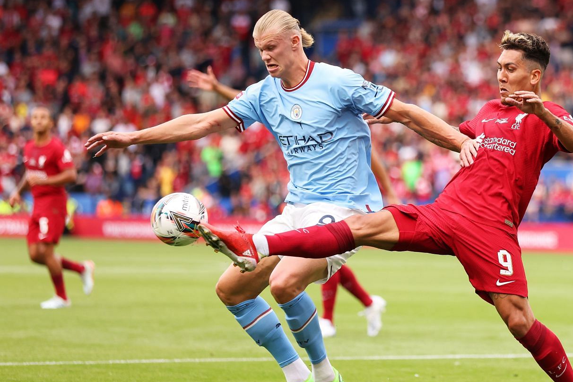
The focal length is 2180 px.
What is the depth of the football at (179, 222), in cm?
1150.0
